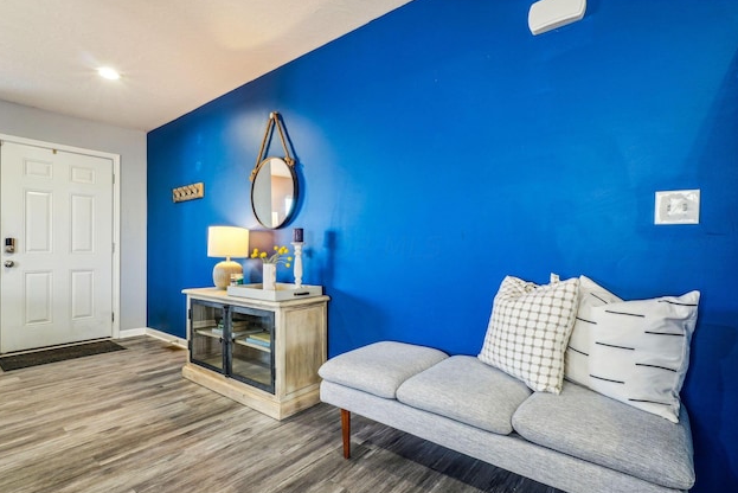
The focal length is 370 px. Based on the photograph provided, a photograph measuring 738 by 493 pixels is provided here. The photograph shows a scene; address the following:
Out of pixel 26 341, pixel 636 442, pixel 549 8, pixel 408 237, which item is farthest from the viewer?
pixel 26 341

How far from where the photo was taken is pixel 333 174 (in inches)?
106

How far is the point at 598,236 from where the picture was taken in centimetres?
168

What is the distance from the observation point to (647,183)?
1570 mm

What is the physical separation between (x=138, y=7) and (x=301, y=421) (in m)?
2.74

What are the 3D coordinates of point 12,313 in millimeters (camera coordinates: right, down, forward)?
(-3631, 681, 3694)

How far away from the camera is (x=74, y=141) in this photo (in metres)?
4.09

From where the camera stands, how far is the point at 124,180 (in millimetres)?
4484

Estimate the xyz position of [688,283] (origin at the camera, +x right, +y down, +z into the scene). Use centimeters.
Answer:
(129, 15, 149)

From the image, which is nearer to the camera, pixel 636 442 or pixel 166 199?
pixel 636 442

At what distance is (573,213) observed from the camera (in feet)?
5.71

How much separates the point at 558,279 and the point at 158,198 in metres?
4.49

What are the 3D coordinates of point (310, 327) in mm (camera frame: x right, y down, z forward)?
(-410, 572, 2576)

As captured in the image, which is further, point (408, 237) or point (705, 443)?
point (408, 237)

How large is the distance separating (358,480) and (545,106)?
79.2 inches

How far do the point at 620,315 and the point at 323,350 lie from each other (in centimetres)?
188

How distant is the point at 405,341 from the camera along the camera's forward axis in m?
2.31

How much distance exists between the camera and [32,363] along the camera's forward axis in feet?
11.1

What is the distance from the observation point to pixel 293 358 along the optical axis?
2.43 meters

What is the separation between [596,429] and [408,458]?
3.28 ft

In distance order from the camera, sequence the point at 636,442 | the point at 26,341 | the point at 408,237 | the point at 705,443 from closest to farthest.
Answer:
the point at 636,442 < the point at 705,443 < the point at 408,237 < the point at 26,341

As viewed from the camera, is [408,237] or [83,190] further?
[83,190]

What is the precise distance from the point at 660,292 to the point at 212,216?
11.8 feet
